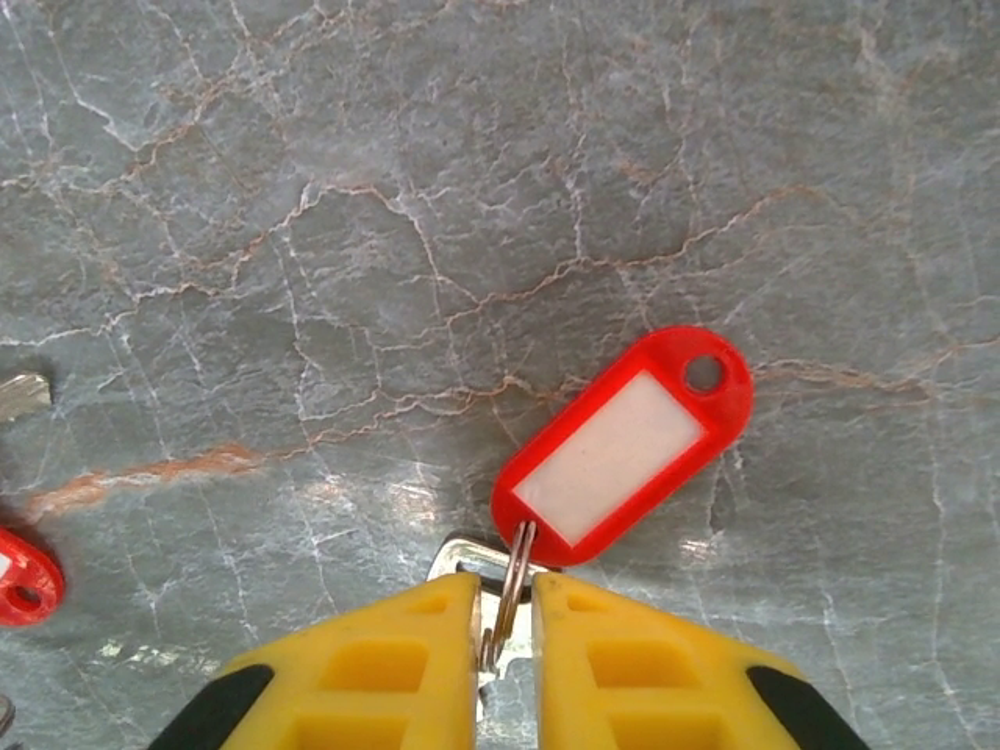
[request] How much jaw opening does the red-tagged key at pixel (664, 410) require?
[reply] Roughly 0.021 meters.
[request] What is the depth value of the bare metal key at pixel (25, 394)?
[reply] Depth: 0.115 meters.
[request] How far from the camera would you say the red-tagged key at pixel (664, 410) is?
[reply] 0.094 meters from the camera.
